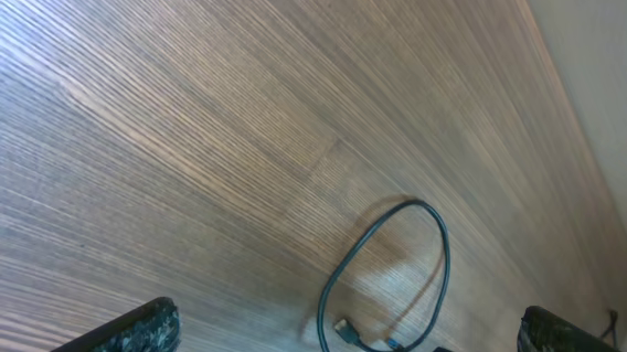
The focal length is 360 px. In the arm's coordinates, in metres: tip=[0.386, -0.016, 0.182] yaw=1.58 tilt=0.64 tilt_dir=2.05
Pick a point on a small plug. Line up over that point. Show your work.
Small plug: pixel (344, 329)
Going straight down, the gripper lands at: (202, 197)
Offset right in the picture ≈ 0.123 m
Offset up in the picture ≈ -0.145 m
Picture right, in the arm's axes = (cos(yaw), sin(yaw)) = (cos(1.58), sin(1.58)) = (-0.009, 1.000)
Picture up, in the arm's axes = (-sin(yaw), cos(yaw)) = (-1.000, -0.009)
Move = offset right · picture right + offset up · picture up = 0.123 · (-0.009, 1.000) + (-0.145) · (-1.000, -0.009) = (0.144, 0.124) m
New position = tip + move = (0.386, -0.016) + (0.144, 0.124) = (0.530, 0.108) m
Distance to move = √(0.144² + 0.124²) = 0.190 m
Lined up before moving (within 0.02 m)? 0.190 ≥ 0.02, so no
